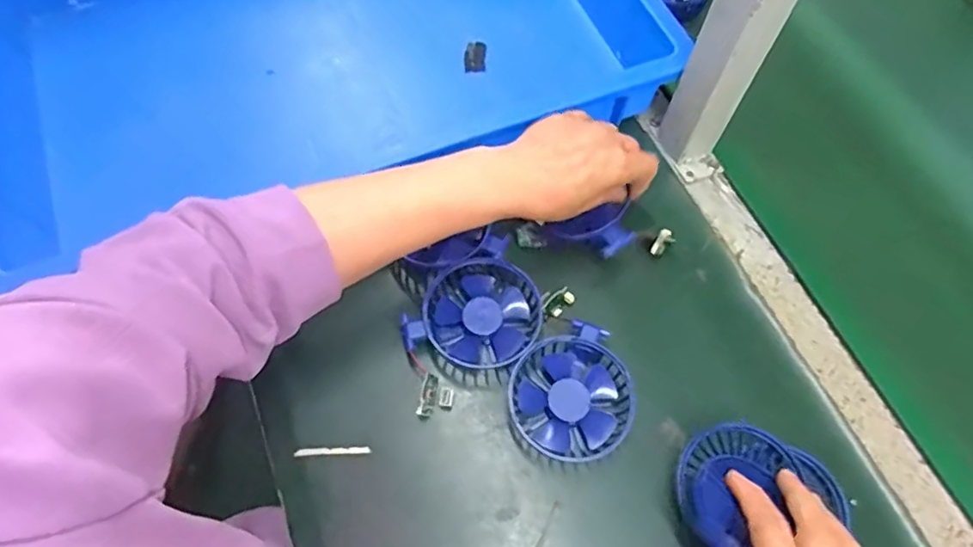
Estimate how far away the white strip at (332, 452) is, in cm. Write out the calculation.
Edge pixels: (293, 453), (371, 449)
Real span ≈ 5.7 cm
Apparent span = √((371 − 293)² + (453 − 449)²) = 78 px
Focal length ≈ 600 px
Depth = focal length × real span ÷ apparent span = 600 × 5.7 ÷ 78 = 43.8 cm
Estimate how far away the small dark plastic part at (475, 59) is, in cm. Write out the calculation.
Edge pixels: (475, 41), (475, 73)
Real span ≈ 3.1 cm
Apparent span = 73 − 41 = 32 px
Depth = focal length × real span ÷ apparent span = 600 × 3.1 ÷ 32 = 58.1 cm
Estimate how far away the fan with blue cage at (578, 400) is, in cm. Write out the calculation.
Edge pixels: (574, 319), (574, 464)
Real span ≈ 10.7 cm
Apparent span = 464 − 319 = 145 px
Depth = focal length × real span ÷ apparent span = 600 × 10.7 ÷ 145 = 44.3 cm
